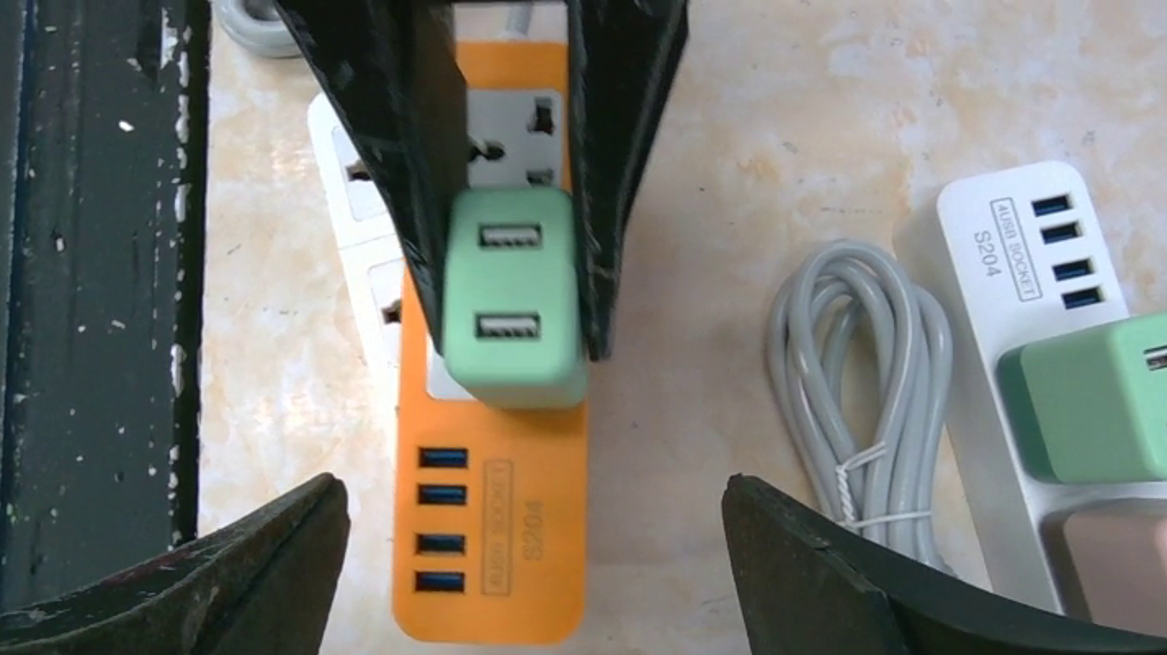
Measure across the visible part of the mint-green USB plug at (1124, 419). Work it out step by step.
Actual span: about 3.9 cm
Edge pixels: (1101, 325), (1140, 480)
Apparent span = sqrt((1140 - 1101)^2 + (480 - 325)^2) = 160 px
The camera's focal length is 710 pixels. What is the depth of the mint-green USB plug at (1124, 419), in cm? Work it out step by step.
Distance from the camera = focal length * actual span / apparent span = 710 * 3.9 / 160 = 17.3 cm
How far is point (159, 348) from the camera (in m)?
0.26
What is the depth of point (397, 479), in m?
0.18
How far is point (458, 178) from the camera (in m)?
0.15
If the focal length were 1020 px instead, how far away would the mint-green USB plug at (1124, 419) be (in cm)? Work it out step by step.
Distance from the camera = focal length * actual span / apparent span = 1020 * 3.9 / 160 = 24.9 cm
